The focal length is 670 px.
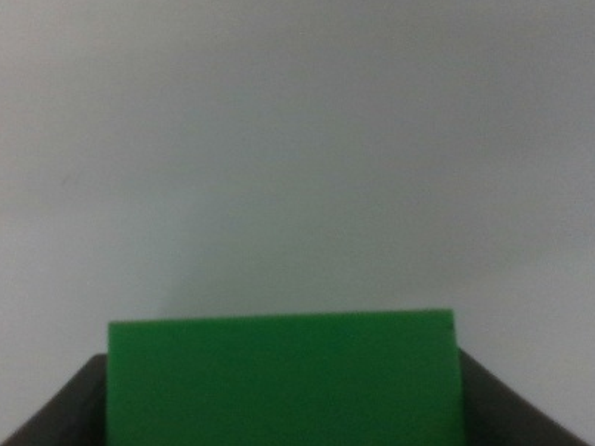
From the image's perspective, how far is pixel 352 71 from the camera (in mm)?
176

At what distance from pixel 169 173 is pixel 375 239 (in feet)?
0.18

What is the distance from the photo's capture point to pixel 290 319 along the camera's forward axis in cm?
10.1

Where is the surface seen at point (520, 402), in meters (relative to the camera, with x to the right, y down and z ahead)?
(0.031, 0.025, 0.096)

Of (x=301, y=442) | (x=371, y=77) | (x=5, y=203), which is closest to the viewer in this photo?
(x=301, y=442)

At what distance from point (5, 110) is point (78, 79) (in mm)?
19

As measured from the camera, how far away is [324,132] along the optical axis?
0.562 ft

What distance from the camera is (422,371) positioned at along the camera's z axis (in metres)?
0.10

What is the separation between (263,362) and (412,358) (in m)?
0.02

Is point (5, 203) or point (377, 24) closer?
point (5, 203)

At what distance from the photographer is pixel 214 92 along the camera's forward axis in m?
0.17

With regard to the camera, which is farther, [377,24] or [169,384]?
[377,24]

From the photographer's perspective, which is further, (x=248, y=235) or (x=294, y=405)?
(x=248, y=235)

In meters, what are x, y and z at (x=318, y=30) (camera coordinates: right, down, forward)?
(0.005, -0.050, 0.177)

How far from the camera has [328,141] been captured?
0.562ft

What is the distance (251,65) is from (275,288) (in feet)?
0.19

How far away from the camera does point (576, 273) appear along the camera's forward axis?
6.88 inches

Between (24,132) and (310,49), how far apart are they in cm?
7.5

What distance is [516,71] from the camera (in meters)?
0.18

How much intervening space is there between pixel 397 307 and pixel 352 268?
15 millimetres

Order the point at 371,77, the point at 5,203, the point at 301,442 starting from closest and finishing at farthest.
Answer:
the point at 301,442 → the point at 5,203 → the point at 371,77

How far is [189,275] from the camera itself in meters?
0.16

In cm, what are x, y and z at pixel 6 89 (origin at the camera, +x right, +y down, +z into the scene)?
(-7.1, -3.3, 16.0)
